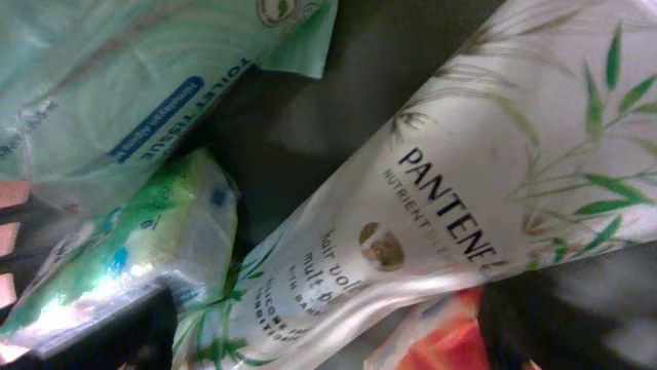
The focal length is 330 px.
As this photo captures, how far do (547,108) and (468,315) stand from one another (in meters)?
0.06

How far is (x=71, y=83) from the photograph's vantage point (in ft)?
0.25

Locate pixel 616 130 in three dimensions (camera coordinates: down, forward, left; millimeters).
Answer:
(-11, 65, -57)

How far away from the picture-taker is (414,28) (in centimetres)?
9.7

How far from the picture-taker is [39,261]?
15.9cm

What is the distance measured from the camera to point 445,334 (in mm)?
103

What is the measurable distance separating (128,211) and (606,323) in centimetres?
15.3

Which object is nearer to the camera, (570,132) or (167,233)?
(570,132)

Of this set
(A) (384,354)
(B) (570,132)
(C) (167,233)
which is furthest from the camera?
(A) (384,354)

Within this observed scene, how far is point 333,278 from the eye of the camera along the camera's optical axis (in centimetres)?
8.7

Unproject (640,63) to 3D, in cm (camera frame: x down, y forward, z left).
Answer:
(-2.3, 6.3, -5.9)

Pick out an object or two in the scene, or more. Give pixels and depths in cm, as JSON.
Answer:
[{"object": "Pantene tube", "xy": [441, 195], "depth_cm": 7.4}]

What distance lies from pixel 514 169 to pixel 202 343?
0.10 meters

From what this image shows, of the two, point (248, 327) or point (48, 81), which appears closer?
point (48, 81)

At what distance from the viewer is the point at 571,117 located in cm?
6.6

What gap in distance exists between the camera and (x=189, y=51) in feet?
0.25

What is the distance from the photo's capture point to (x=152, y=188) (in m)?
0.10

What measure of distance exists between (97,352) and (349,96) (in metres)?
0.09
